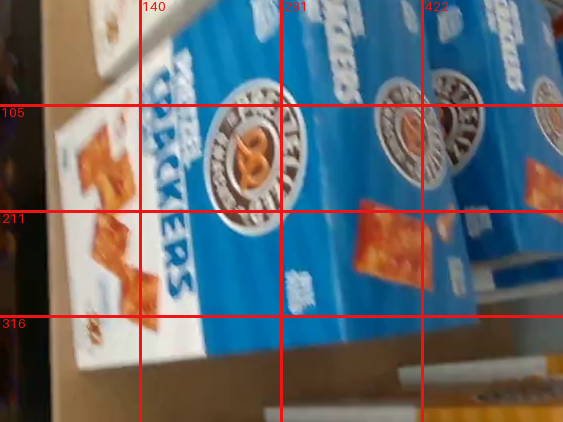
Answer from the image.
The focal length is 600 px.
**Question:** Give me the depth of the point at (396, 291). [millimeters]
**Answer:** 193 millimetres.

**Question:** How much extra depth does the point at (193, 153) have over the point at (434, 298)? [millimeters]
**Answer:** 47 millimetres.

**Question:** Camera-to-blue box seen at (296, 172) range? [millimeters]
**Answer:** 202 millimetres.

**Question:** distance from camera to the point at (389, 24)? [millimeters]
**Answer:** 230 millimetres.

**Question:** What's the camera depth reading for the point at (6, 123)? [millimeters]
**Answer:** 891 millimetres.

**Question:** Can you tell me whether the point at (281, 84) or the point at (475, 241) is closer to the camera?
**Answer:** The point at (281, 84).

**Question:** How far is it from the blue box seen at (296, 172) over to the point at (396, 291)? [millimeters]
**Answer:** 51 millimetres.

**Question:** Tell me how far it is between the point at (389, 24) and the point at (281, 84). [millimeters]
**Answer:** 52 millimetres.

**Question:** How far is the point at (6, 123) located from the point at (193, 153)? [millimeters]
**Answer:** 745 millimetres.

